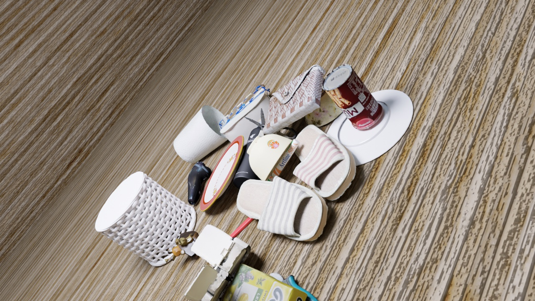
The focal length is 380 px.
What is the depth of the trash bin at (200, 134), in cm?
125.0
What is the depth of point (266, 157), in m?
0.858
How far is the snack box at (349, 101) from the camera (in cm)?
77.2
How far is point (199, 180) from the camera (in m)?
1.109
